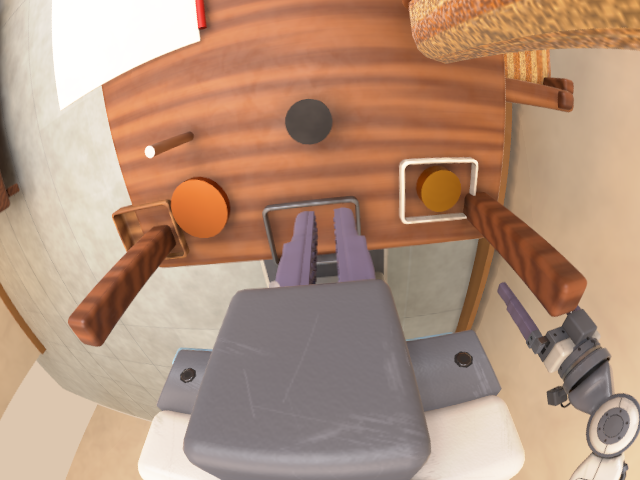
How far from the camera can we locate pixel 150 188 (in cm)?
42.8

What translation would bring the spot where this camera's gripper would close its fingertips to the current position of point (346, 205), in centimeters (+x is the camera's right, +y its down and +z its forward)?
(4.1, -4.6, 27.7)

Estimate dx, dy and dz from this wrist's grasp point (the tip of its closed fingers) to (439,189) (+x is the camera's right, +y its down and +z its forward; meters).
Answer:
(0.187, -0.069, 0.230)

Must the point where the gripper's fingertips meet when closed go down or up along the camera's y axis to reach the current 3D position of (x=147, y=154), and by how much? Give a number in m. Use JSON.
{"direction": "up", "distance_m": 0.097}

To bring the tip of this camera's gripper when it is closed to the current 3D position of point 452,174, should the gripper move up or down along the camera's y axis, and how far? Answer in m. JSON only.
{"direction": "up", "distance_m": 0.092}

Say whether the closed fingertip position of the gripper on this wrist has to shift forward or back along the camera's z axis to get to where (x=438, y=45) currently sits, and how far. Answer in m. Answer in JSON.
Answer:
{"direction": "forward", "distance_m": 0.021}

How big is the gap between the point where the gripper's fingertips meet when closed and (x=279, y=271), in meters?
0.065

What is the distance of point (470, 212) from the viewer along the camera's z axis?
1.368ft

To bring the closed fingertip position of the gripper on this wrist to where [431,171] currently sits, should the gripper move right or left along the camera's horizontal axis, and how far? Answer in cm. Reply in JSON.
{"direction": "right", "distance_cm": 17.2}

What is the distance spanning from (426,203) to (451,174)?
6.3 cm

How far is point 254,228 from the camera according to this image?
0.468 m

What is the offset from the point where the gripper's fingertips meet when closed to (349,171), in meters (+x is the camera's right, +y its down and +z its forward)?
(0.043, -0.097, 0.248)

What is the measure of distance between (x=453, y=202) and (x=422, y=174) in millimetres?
70

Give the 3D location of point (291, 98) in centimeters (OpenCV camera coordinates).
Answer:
(-4.2, -20.8, 36.1)

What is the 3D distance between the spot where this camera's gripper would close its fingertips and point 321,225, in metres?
0.296

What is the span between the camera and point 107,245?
139.6cm

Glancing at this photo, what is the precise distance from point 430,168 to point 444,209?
7.2cm

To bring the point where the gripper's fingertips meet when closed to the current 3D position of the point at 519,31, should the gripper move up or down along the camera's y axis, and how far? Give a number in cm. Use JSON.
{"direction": "up", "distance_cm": 10.8}

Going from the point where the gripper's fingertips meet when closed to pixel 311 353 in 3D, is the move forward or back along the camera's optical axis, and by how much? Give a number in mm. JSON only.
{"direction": "back", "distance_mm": 132}

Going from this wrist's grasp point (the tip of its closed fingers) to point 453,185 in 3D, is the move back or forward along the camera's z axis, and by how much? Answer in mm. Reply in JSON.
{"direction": "forward", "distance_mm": 226}
